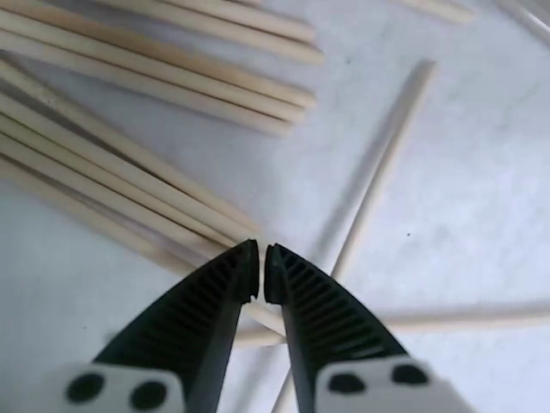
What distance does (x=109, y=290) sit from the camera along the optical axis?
135 mm

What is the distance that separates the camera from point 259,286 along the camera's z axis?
5.06 inches

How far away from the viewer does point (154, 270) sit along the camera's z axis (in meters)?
0.136

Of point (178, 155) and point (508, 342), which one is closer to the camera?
point (178, 155)

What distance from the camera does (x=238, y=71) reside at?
0.132 m

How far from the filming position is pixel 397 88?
13.9 cm

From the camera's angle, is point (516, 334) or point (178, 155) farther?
point (516, 334)

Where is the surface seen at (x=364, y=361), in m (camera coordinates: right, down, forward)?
(0.017, 0.031, 0.077)

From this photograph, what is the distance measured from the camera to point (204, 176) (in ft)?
0.444

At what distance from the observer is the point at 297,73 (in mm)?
135

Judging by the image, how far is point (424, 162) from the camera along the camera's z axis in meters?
0.143

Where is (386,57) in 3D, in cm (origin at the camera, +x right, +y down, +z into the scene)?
(3.7, -5.3, 13.8)

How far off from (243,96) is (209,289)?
6.7cm

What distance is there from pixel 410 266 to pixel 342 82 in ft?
0.237

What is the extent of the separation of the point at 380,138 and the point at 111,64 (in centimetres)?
9.5

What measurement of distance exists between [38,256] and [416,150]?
0.451 ft

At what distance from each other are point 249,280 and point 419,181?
73 mm

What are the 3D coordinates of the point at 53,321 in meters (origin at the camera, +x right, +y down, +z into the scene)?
(-0.079, 0.039, 0.134)

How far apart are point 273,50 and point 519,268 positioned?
124 mm

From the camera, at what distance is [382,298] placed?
14.6 cm
